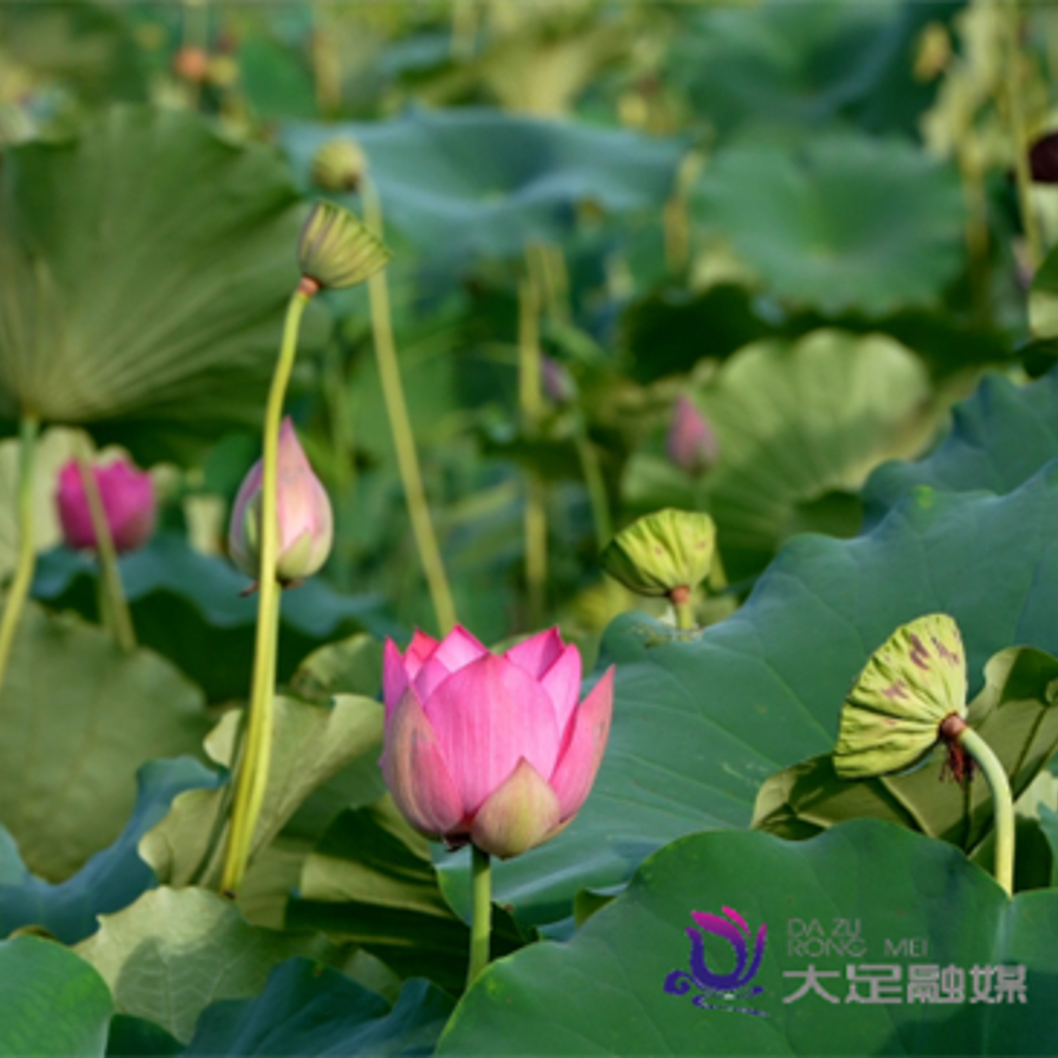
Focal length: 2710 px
How far off is the lotus seed pod seen at (902,700) from whoever took this picture? Tell me briefly.

Estimated at 4.0 feet.

The pink lotus flower seen at (491,737) is how far from the camera? Tell me briefly.

Its depth is about 4.0 feet.

Quick one: depth of the large green lotus leaf seen at (53,259)? Tell me briefly.

Roughly 6.8 feet.

Which is the more faraway one, the surface at (905,885) or the flower stem seen at (265,618)? Tell me briefly.

The flower stem seen at (265,618) is the farther one.

